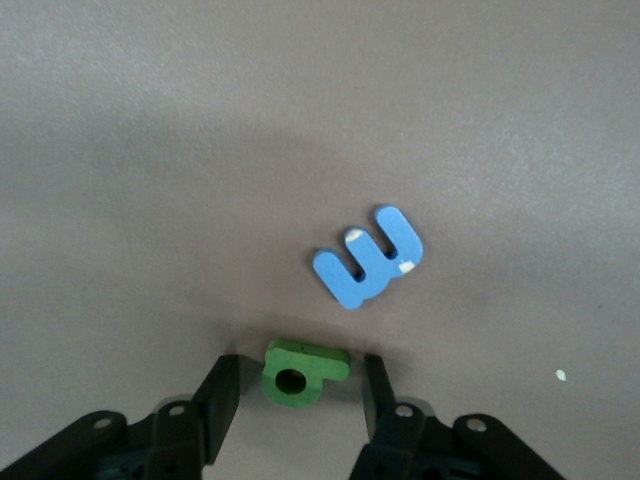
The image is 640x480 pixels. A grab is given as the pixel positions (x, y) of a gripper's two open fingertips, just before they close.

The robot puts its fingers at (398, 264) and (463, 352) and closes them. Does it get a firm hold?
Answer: No

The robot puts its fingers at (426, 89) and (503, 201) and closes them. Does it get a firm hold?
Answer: No

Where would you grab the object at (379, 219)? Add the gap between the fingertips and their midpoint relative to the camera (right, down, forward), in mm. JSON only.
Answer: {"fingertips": [[331, 202], [404, 305]], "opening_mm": 47, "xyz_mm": [16, 4, 141]}

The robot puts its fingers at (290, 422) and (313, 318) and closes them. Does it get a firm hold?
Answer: Yes

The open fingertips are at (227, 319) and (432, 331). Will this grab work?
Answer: No

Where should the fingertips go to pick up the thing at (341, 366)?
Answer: [[297, 423], [313, 317]]

